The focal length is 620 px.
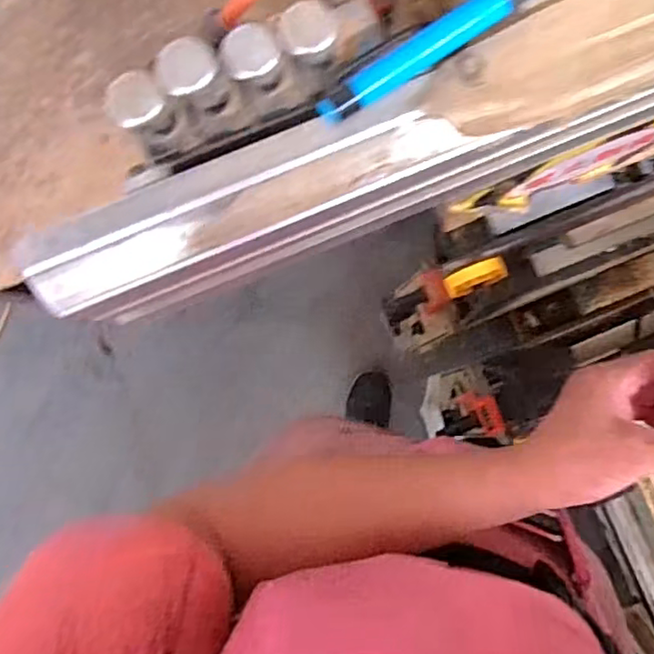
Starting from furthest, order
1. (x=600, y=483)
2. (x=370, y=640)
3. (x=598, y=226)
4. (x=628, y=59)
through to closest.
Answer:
(x=598, y=226) → (x=600, y=483) → (x=370, y=640) → (x=628, y=59)

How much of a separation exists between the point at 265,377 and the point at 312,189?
1266 mm

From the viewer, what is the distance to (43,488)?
151.3 cm

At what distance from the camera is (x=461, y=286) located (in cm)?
46.9

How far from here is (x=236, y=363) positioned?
1.489 m

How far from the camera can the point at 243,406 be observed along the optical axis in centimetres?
149.7

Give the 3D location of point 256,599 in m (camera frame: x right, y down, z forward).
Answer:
(-0.026, 0.108, 0.271)

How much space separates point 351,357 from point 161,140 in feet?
3.916

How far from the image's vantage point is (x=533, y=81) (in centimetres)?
21.4

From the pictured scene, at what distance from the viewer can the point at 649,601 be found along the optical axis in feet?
3.390

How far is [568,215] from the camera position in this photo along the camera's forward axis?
44.6 cm

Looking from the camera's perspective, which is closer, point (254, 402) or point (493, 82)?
point (493, 82)

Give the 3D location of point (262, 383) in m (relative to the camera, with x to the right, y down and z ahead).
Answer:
(-0.138, 0.120, 1.485)

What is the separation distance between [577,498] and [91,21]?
888 mm

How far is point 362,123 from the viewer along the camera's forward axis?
221 millimetres

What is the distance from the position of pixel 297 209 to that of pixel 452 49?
3.30 inches

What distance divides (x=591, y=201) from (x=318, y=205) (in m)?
0.295

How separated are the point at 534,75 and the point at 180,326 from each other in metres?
1.312

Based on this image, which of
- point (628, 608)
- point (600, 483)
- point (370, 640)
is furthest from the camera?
point (628, 608)

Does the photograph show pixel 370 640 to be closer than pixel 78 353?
Yes

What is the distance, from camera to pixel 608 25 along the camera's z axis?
8.13 inches

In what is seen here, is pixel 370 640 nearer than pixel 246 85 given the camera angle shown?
No

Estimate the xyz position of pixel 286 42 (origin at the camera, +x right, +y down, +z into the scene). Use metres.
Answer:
(-0.013, -0.098, 0.203)
